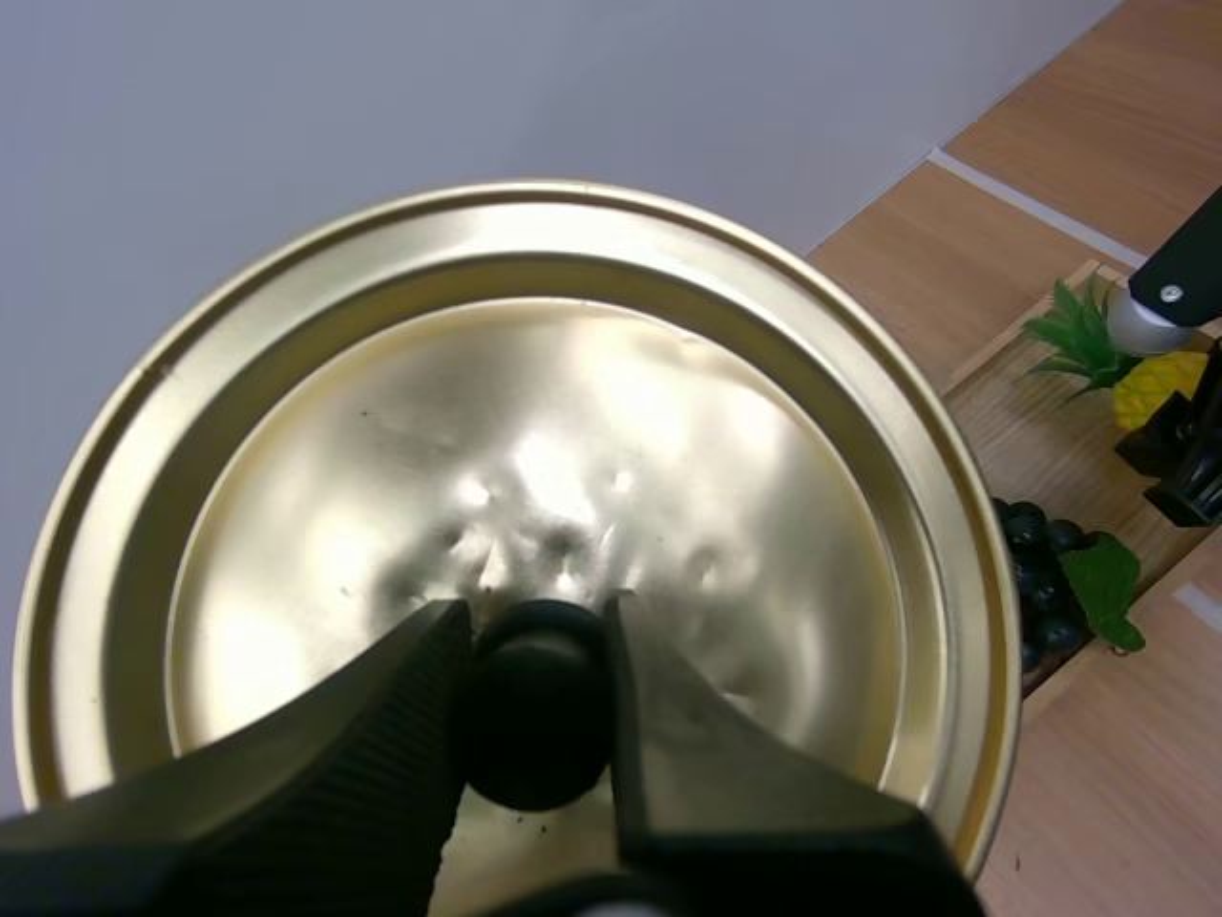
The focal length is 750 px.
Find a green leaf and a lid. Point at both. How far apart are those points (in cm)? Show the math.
Green leaf: pixel (1104, 572), depth ≈ 35.0 cm
Lid: pixel (499, 396), depth ≈ 16.9 cm
Offset across the image ≈ 26.6 cm
Depth offset = 35.0 − 16.9 = 18.1 cm
Straight-line distance = √(offset across the image² + depth offset²) = √(26.6² + 18.1²) = 32.2 cm
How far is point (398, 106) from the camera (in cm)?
29.6
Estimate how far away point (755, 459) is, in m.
0.171
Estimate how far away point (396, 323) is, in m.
0.171
